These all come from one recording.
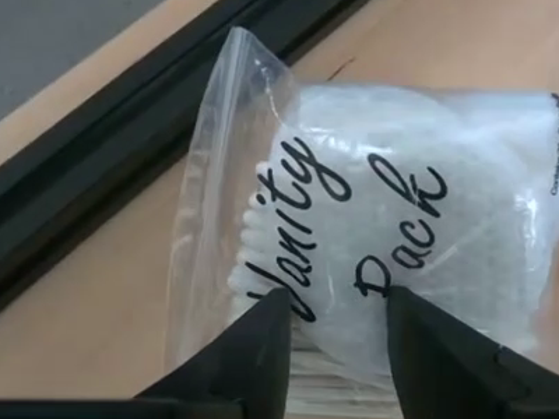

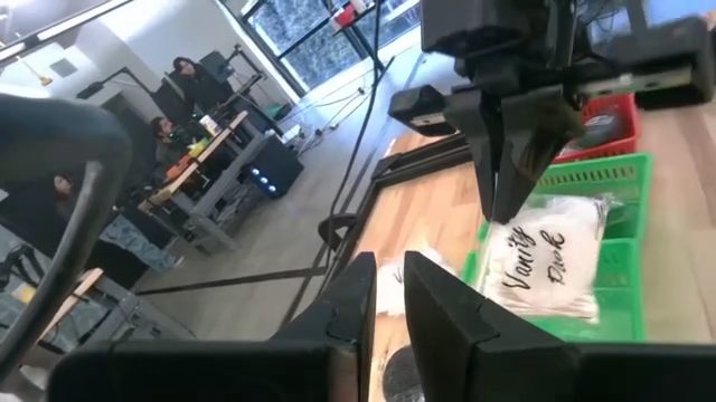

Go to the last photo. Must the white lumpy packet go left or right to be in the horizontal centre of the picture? left
